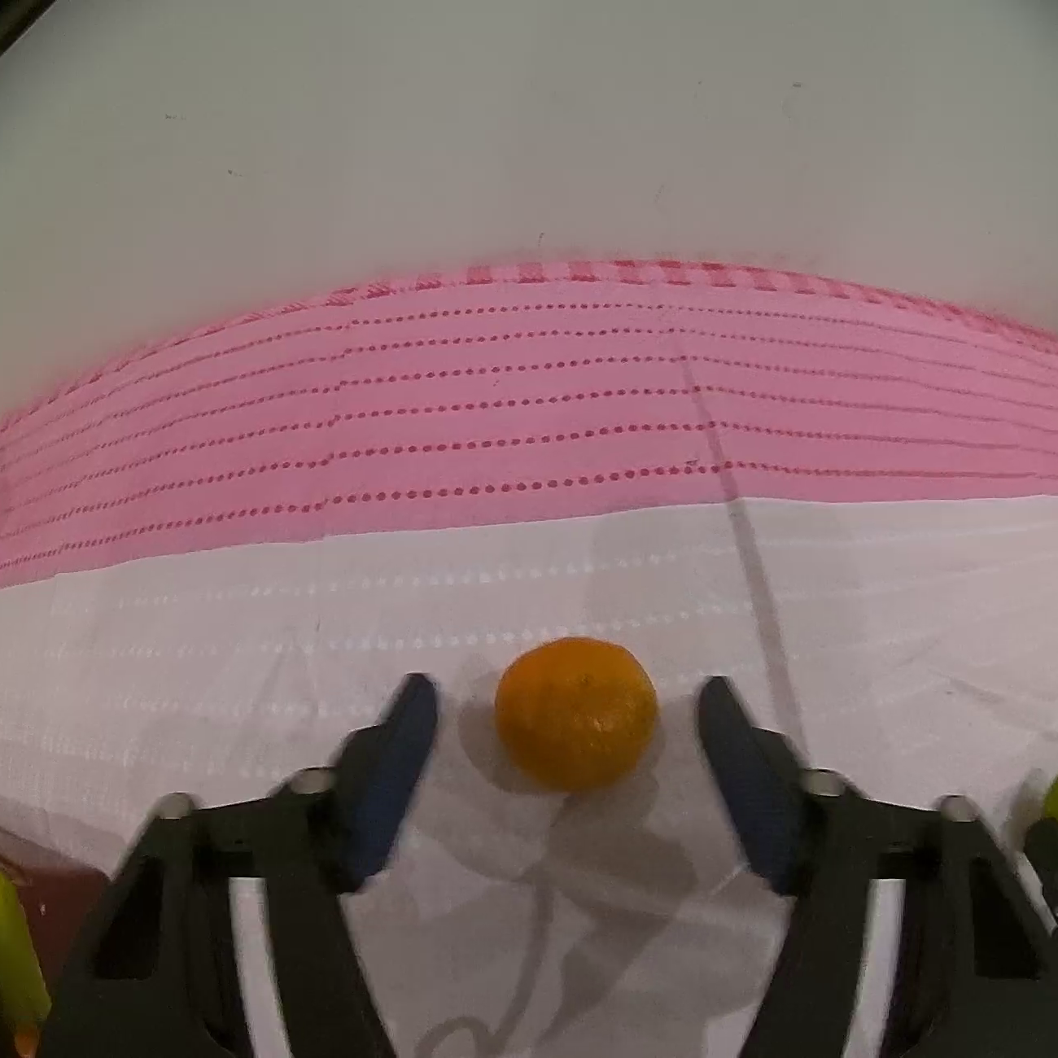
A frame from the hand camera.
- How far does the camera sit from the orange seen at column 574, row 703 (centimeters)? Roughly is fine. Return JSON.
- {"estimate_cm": 11}
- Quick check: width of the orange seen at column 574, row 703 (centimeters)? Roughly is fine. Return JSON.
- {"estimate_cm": 4}
